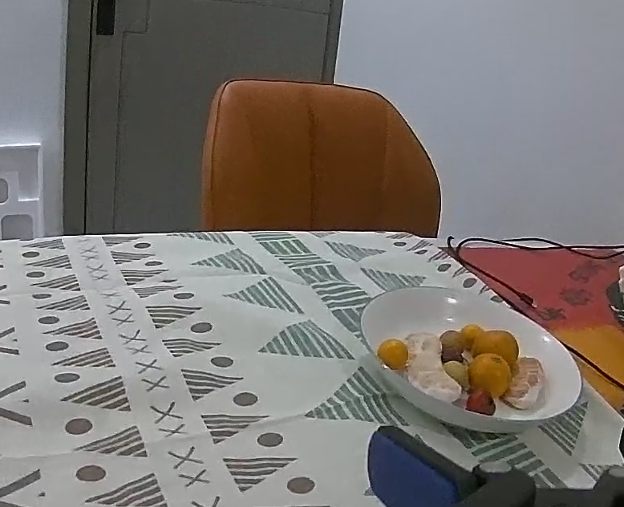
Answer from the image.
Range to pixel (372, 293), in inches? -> around 24.9 in
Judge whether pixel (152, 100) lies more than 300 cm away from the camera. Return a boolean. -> false
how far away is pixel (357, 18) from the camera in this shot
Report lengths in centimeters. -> around 185.1 cm
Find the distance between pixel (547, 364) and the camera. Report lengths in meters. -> around 0.513 m
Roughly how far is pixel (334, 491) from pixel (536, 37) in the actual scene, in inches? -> around 45.2 in
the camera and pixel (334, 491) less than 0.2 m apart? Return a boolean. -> false
